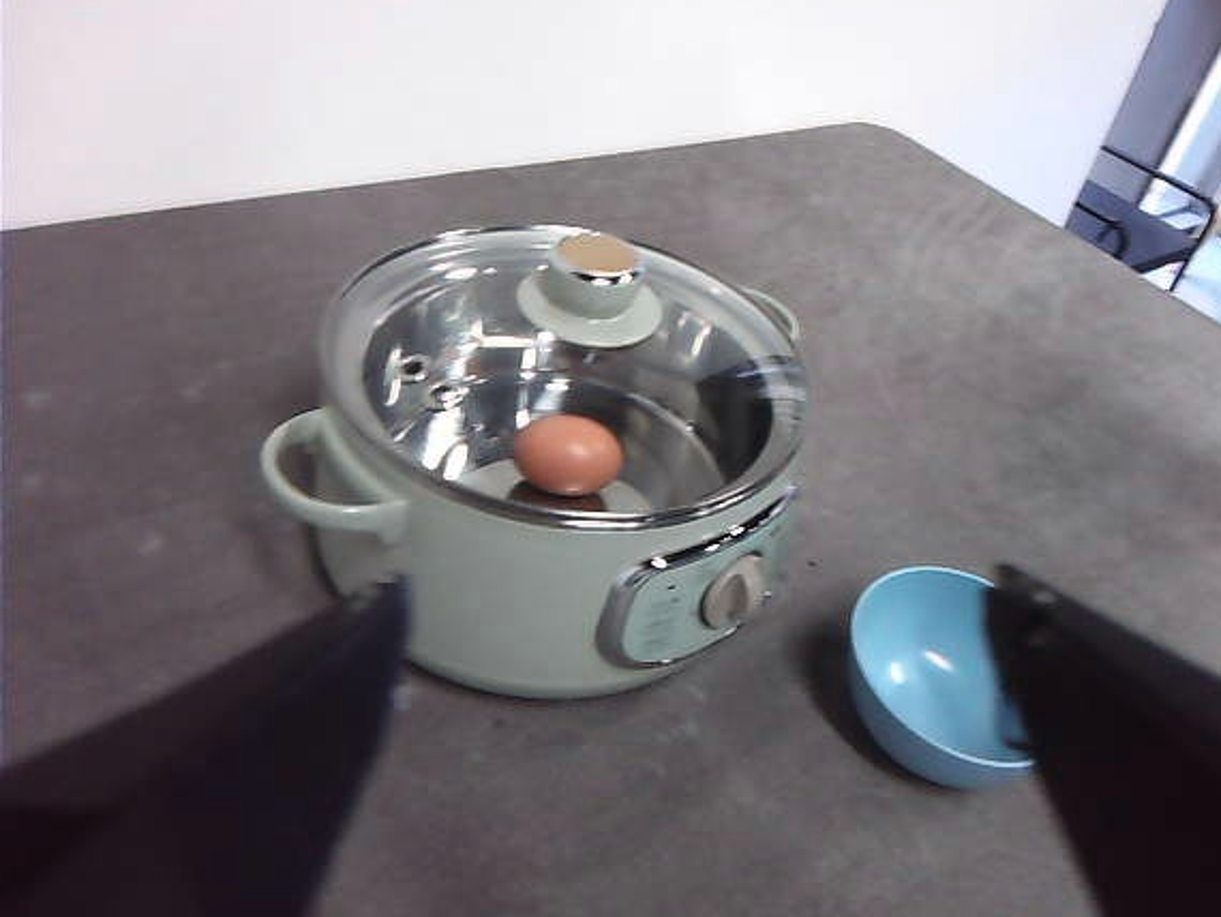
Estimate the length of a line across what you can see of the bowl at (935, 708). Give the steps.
Actual size ≈ 11.1 cm
Edges: (905, 568), (956, 787)
Size in pixels = √((956 - 905)² + (787 - 568)²) = 225 px
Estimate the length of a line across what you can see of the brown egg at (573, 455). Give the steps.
Actual size ≈ 5.7 cm
Edges: (515, 455), (622, 455)
Size in pixels = 622 - 515 = 107 px
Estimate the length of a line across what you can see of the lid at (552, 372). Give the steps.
Actual size ≈ 24.1 cm
Edges: (321, 342), (803, 406)
Size in pixels = √((803 - 321)² + (406 - 342)²) = 486 px
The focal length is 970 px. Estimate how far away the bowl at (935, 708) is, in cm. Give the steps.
Depth = focal length × actual size / size in pixels = 970 × 11.1 / 225 = 47.9 cm
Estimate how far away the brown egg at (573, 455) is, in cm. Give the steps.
Depth = focal length × actual size / size in pixels = 970 × 5.7 / 107 = 51.7 cm
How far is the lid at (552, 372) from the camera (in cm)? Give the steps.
Depth = focal length × actual size / size in pixels = 970 × 24.1 / 486 = 48.1 cm
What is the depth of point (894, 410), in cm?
74.7
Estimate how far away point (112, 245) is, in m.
0.722
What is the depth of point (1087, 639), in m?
0.107
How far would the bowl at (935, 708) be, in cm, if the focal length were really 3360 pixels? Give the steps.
Depth = focal length × actual size / size in pixels = 3360 × 11.1 / 225 = 165.8 cm
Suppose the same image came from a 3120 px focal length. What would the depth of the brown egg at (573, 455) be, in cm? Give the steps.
Depth = focal length × actual size / size in pixels = 3120 × 5.7 / 107 = 166.2 cm
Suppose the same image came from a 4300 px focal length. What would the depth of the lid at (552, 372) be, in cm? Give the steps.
Depth = focal length × actual size / size in pixels = 4300 × 24.1 / 486 = 213.2 cm
